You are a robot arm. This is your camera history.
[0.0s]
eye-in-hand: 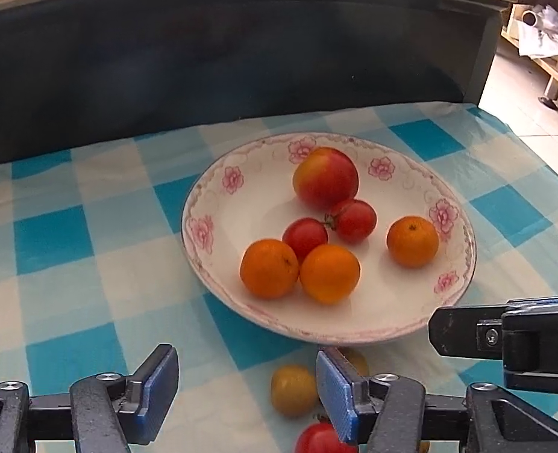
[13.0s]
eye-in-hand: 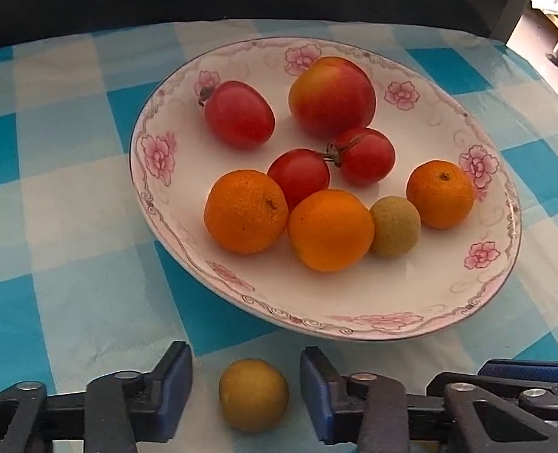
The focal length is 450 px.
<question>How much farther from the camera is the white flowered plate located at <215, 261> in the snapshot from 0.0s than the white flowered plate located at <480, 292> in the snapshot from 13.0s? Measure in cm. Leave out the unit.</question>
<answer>9.5</answer>
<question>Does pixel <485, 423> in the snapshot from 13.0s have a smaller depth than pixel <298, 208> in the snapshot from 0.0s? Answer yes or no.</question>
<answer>Yes</answer>
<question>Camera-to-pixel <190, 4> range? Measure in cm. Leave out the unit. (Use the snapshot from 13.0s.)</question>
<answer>28.3</answer>
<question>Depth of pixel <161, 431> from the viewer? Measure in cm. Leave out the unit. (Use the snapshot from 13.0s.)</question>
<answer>9.4</answer>
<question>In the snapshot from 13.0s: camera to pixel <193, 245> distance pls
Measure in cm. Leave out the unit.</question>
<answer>17.0</answer>
